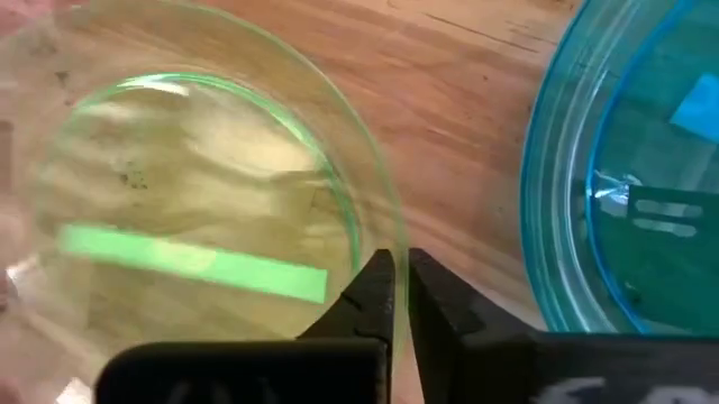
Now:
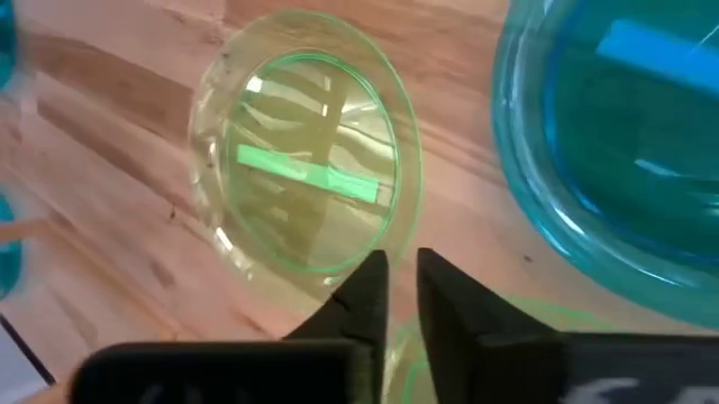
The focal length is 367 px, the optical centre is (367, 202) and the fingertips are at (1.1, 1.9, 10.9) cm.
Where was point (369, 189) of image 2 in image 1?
[313, 282]
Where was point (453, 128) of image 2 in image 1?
[443, 215]
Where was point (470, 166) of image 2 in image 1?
[470, 271]
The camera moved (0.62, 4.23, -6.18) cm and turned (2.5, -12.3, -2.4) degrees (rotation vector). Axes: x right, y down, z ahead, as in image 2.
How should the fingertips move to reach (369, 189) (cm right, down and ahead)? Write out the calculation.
Same point in image 1: (313, 282)
Lens distortion: small
With the camera's turn undone = (313, 282) rotated by (-2.5, 12.3, 2.4) degrees = (388, 297)
Shift in y = 297 - 189 = 108 px
Pixels from centre = 297 - 202 = 95 px
Depth = (focal length × move down - pixels from centre × move ahead) / shift = (367 × 4.23 - 95 × (-6.18)) / 108 = (1552.41 - (-587.1)) / 108 = 2139.51 / 108 = 19.8 cm
Right of the camera = (x - centre x) × depth / focal length = (369 - 367) × 19.8 / 367 = 0.1 cm
Down from the camera = (y - centre y) × depth / focal length = (189 - 202) × 19.8 / 367 = -0.7 cm
From the fingertips = (right, down, depth) - fingertips = (0.1, -0.7, 19.8) - (1.1, 1.9, 10.9) = (-1.0, -2.6, 8.9) cm
Between the fingers? no
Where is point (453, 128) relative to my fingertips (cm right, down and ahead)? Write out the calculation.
Same point in image 1: (443, 215)
Lens distortion: small
With the camera's turn undone = (443, 215) rotated by (-2.5, 12.3, 2.4) degrees = (530, 238)
Shift in y = 238 - 128 = 110 px
Pixels from centre = 238 - 202 = 36 px
Depth = (focal length × move down - pixels from centre × move ahead) / shift = (367 × 4.23 - 36 × (-6.18)) / 110 = (1552.41 - (-222.48)) / 110 = 1774.89 / 110 = 16.1 cm
Right of the camera = (x - centre x) × depth / focal length = (453 - 367) × 16.1 / 367 = 3.8 cm
Down from the camera = (y - centre y) × depth / focal length = (128 - 202) × 16.1 / 367 = -3.2 cm
From the fingertips = (right, down, depth) - fingertips = (3.8, -3.2, 16.1) - (1.1, 1.9, 10.9) = (2.7, -5.1, 5.2) cm
Between the fingers? no
